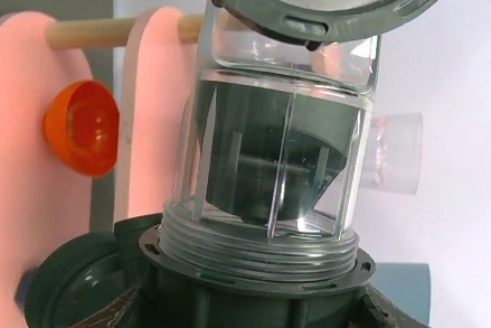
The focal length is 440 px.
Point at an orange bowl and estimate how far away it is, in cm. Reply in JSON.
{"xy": [79, 129], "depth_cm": 52.3}
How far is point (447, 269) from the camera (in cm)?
64.0
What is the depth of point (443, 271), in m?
0.642
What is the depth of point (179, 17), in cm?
46.7
